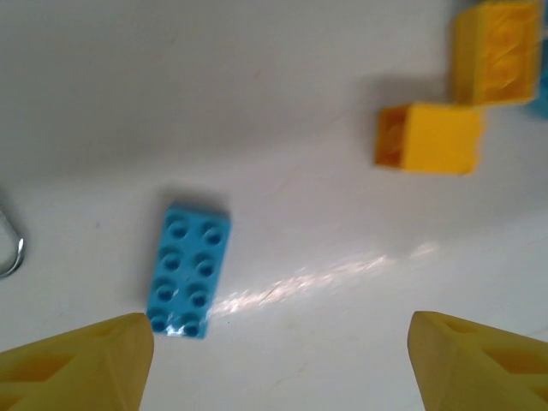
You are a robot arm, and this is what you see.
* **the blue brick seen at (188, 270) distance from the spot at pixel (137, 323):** 75 millimetres.
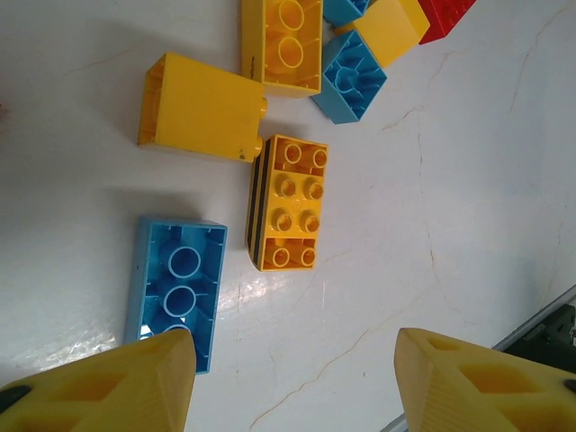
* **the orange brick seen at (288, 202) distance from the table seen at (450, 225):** 169 millimetres.
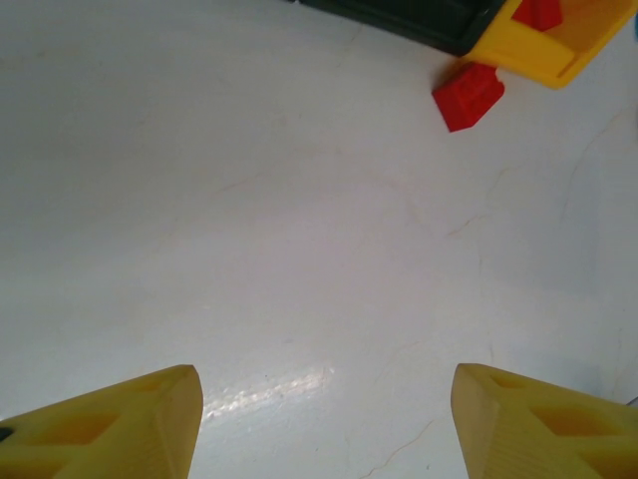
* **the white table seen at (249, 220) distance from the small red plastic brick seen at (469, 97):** 173 millimetres.
